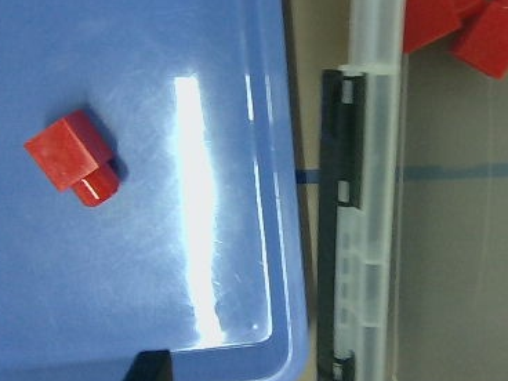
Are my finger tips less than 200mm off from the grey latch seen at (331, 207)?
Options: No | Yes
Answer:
Yes
